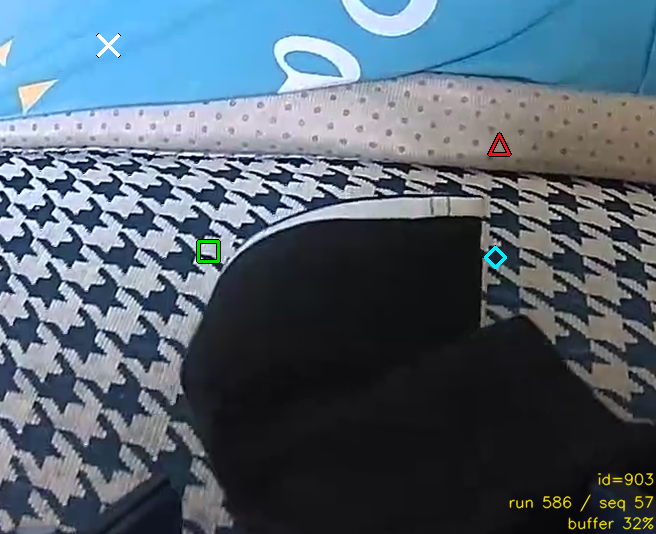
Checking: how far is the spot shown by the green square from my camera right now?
0.302 m
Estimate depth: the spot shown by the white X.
0.350 m
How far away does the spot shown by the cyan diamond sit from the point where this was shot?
0.293 m
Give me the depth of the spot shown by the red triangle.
0.333 m
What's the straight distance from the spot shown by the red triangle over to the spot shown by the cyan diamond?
0.067 m
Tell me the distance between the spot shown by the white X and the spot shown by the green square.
0.129 m
